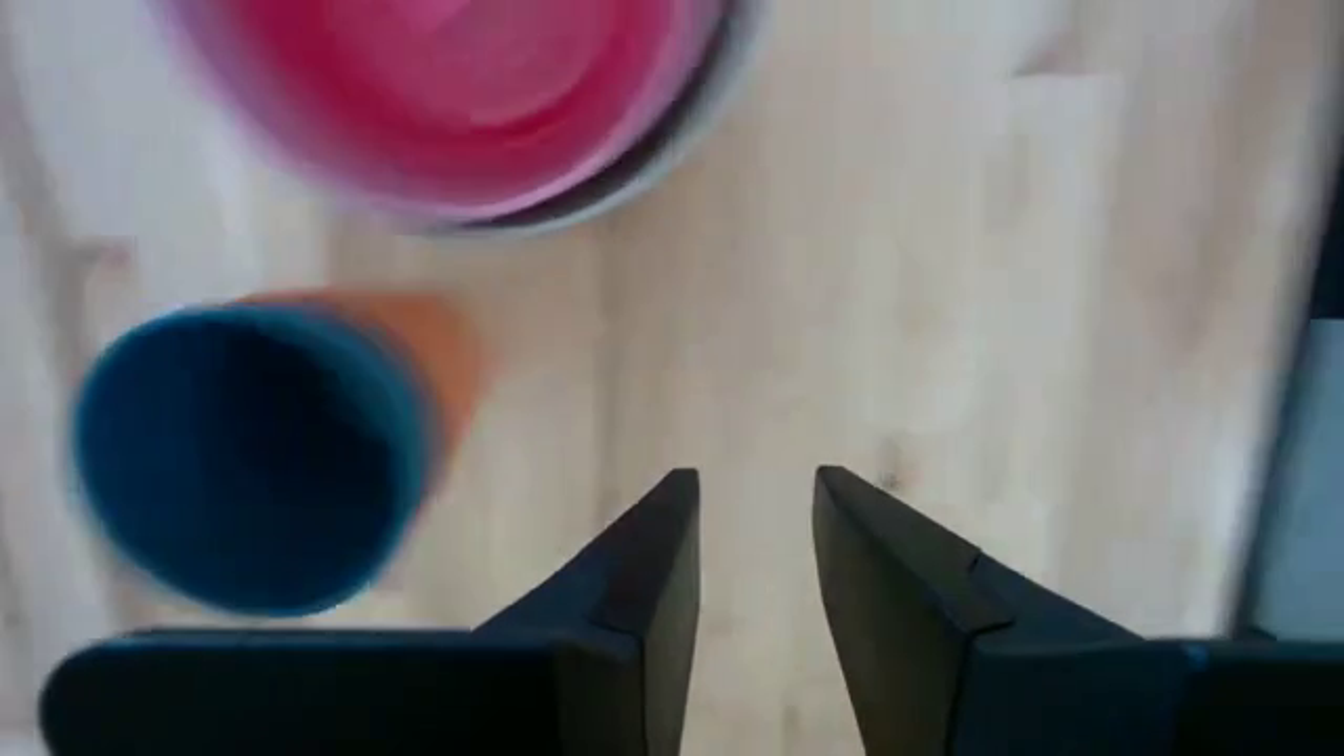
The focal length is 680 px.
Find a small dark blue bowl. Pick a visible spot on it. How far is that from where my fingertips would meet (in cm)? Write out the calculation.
Where the fingertips would meet: pixel (741, 504), depth ≈ 11.0 cm
Small dark blue bowl: pixel (255, 427), depth ≈ 21.5 cm
Ahead = object depth − fingertip depth = 21.5 − 11.0 = 10.5 cm
Right of the fingertips ≈ -14.5 cm
Down from the fingertips ≈ -0.6 cm
Distance = √(ahead² + right² + down²) = √(10.5² + (-14.5)² + (-0.6)²) = 17.9 cm
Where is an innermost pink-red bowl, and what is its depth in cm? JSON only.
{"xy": [450, 106], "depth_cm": 23.8}
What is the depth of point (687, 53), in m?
0.183
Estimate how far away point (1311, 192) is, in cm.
30.0
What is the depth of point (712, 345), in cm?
29.4
